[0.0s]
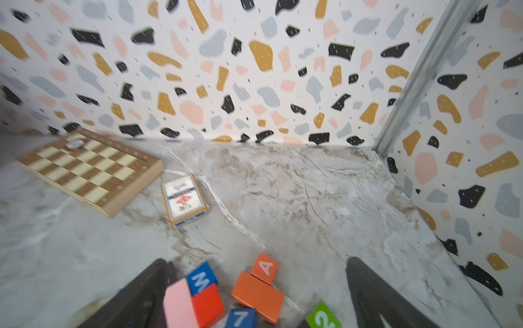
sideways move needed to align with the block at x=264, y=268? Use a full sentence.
The sideways correction needed to align the end effector with the block at x=264, y=268 is 0.9 centimetres right.
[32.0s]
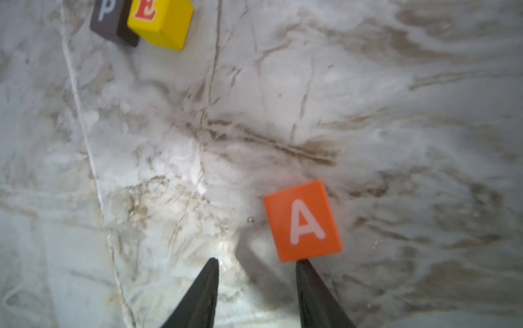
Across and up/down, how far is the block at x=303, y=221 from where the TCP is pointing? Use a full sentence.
The alignment correction needed for the block at x=303, y=221 in the gripper's frame is 2.0 centimetres right and 2.8 centimetres up.
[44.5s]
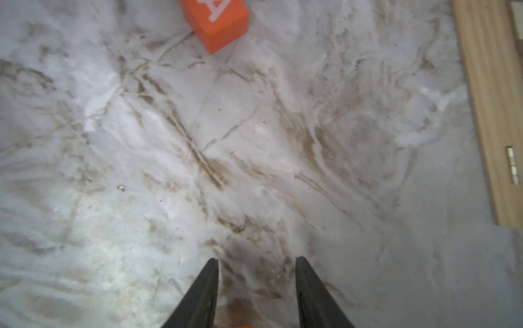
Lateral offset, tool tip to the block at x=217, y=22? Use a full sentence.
I need to move sideways to line up with the block at x=217, y=22, and the move is 2.4 centimetres left.
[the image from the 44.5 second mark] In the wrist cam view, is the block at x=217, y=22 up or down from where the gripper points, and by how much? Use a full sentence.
According to the wrist camera, the block at x=217, y=22 sits relative to the claw's center line at 10.8 centimetres up.
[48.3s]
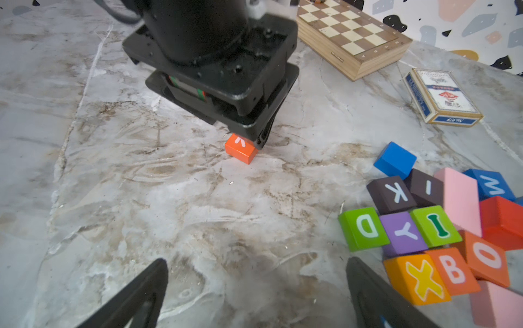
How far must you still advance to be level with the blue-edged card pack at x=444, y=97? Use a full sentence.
Ignoring sideways offset, the blue-edged card pack at x=444, y=97 is ahead of the fingertips along the approach axis by 19.4 centimetres.
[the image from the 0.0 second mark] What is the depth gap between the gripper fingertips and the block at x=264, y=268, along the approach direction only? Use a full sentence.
In the gripper's forward direction, the gap from the tips to the block at x=264, y=268 measures 9.8 centimetres.
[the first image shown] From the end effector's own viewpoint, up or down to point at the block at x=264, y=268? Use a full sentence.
For the jaws to point directly at the block at x=264, y=268, the camera frame direction is down.
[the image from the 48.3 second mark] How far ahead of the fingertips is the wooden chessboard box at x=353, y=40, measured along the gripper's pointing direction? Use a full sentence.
Counting only the direction the gripper points, the wooden chessboard box at x=353, y=40 is ahead of the jaw tips by 27.3 centimetres.
